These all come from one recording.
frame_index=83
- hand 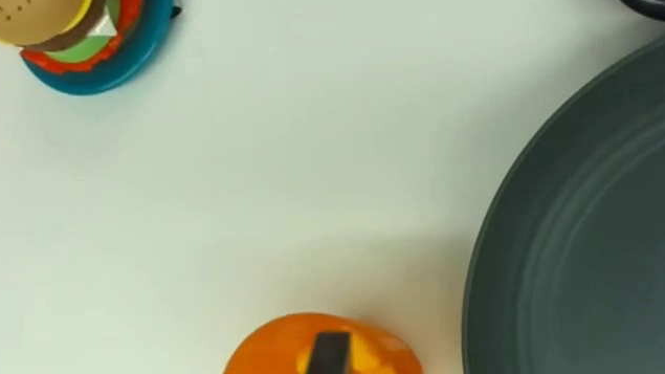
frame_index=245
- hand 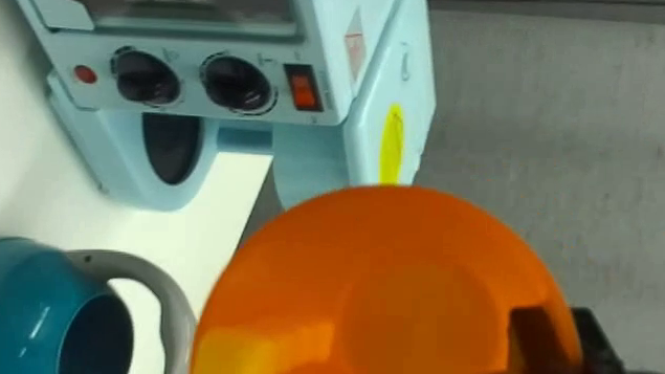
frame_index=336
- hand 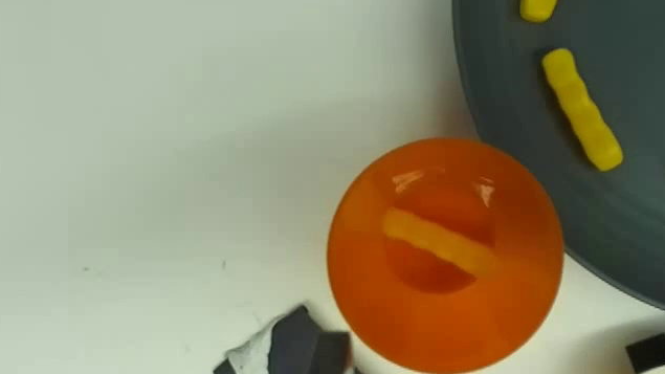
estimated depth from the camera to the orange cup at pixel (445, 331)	10 inches.
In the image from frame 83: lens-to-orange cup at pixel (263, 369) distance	11 inches.
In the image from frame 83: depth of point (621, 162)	12 inches.
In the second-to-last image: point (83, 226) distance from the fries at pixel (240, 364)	17 inches.
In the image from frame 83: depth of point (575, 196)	12 inches.
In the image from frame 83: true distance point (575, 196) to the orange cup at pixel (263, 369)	6 inches.
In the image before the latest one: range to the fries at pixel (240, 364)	7 inches.
